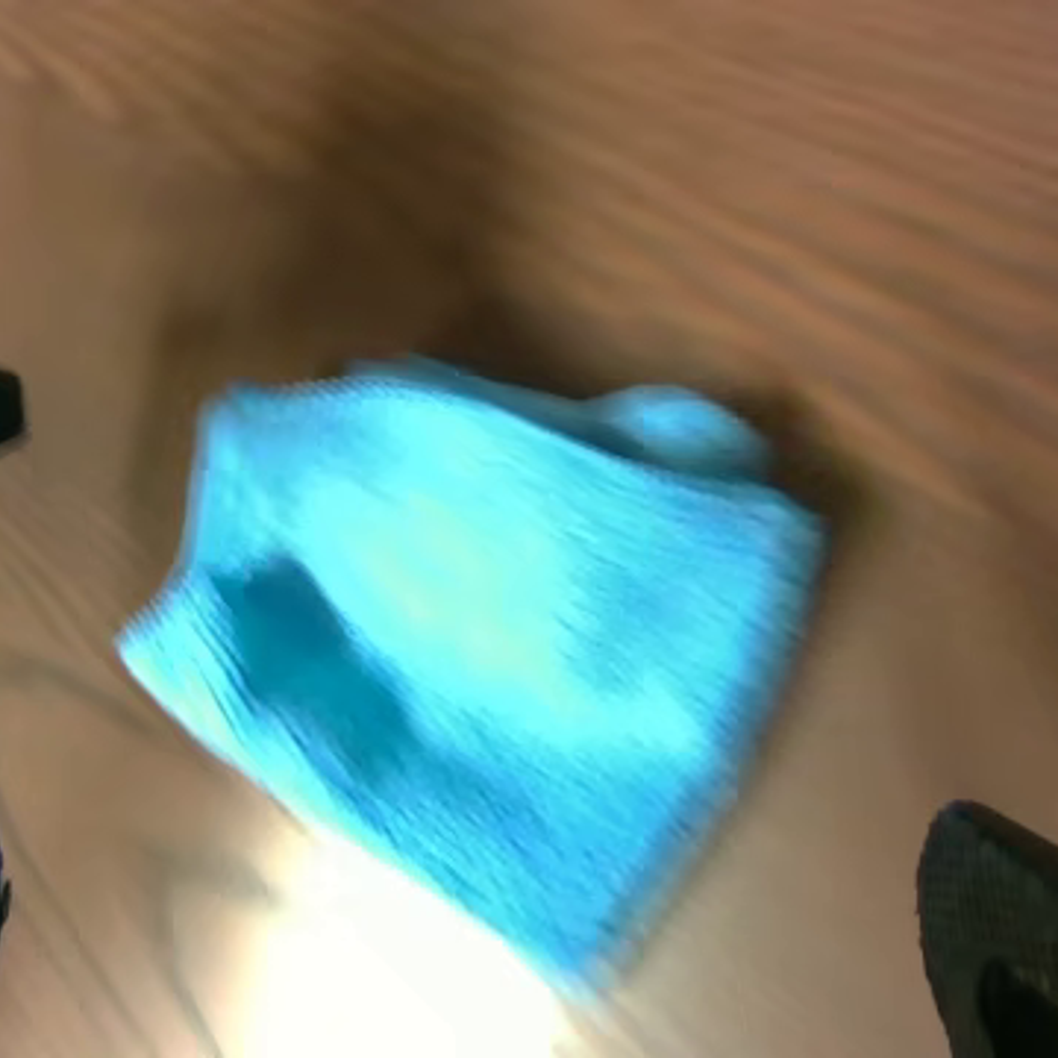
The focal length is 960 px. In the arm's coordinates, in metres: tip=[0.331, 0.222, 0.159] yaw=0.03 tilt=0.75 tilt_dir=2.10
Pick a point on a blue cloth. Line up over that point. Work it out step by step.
Blue cloth: at (471, 621)
Spot straight below the gripper: (702, 790)
Gap right in the picture ≈ -0.055 m
Gap up in the picture ≈ 0.042 m
Picture right, in the arm's axes = (cos(yaw), sin(yaw)) = (cos(0.03), sin(0.03)) = (1.000, 0.030)
Picture up, in the arm's axes = (-sin(yaw), cos(yaw)) = (-0.030, 1.000)
Move = gap right * picture right + gap up * picture up = -0.055 * (1.000, 0.030) + 0.042 * (-0.030, 1.000) = (-0.056, 0.040) m
Target = tip + move = (0.331, 0.222) + (-0.056, 0.040) = (0.275, 0.262) m
Length of the move = sqrt((-0.056)^2 + 0.040^2) = 0.069 m
Lined up before moving (within 0.02 m)? 0.069 >= 0.02, so no
